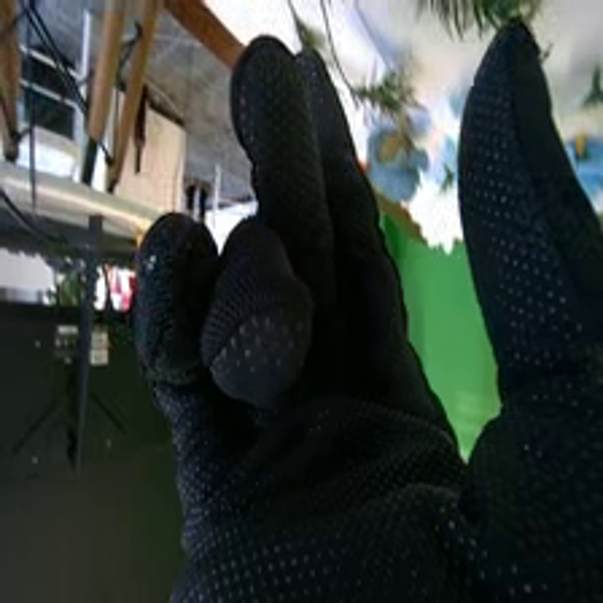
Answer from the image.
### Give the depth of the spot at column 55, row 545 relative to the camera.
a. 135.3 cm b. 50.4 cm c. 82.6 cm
b

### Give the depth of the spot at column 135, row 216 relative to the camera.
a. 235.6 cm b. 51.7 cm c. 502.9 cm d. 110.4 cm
b

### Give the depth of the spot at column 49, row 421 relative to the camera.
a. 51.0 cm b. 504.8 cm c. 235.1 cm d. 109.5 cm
a

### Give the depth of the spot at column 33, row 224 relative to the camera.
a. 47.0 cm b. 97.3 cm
a

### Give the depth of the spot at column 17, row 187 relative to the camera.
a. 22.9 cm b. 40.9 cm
b

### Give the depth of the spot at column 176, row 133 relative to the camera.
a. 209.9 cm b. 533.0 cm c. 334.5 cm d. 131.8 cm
a

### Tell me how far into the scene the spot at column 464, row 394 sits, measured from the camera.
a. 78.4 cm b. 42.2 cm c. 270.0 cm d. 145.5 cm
a

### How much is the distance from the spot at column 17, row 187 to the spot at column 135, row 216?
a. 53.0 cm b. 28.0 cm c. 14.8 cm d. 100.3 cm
c

